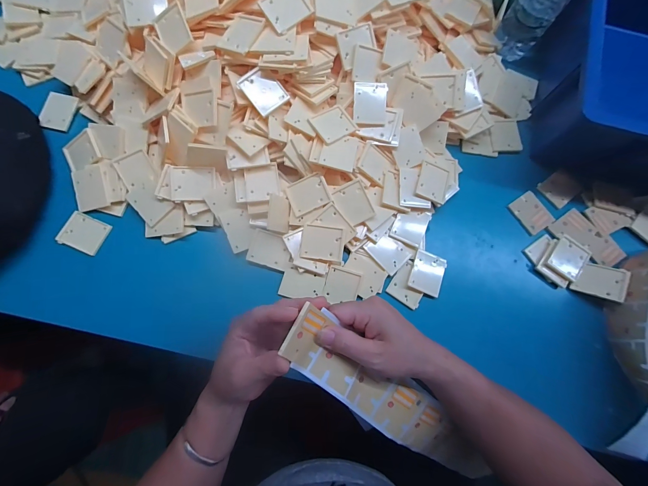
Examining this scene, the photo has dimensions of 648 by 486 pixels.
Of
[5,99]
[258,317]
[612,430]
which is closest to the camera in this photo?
[258,317]

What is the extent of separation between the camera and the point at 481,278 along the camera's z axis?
37.6 cm

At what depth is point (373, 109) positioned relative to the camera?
36.7 cm

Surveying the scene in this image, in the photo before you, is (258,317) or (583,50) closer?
(258,317)

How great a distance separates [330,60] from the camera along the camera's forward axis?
13.90 inches

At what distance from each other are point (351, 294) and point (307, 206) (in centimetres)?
12.0

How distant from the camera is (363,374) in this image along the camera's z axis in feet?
0.95

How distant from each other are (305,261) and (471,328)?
0.23 m

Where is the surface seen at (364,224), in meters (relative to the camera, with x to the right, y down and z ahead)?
(0.050, -0.022, 0.361)

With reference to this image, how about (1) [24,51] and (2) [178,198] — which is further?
(1) [24,51]

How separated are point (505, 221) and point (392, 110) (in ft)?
0.69

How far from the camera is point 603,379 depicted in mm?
351

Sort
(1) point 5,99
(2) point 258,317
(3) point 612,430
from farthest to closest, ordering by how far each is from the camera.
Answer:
1. (1) point 5,99
2. (3) point 612,430
3. (2) point 258,317

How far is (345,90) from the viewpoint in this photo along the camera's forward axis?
1.226ft

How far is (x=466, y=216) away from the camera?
391mm

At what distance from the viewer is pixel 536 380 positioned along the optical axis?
37.0 centimetres

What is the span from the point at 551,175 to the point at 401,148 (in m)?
0.22

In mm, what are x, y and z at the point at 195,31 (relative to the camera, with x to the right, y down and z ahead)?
(-156, -256, 353)

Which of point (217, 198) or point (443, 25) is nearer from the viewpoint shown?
point (217, 198)

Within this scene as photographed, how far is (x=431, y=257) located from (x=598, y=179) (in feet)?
0.84

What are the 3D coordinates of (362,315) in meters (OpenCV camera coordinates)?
(0.036, 0.067, 0.271)

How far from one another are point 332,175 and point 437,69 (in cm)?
19.9

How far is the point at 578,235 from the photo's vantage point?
37.8 centimetres
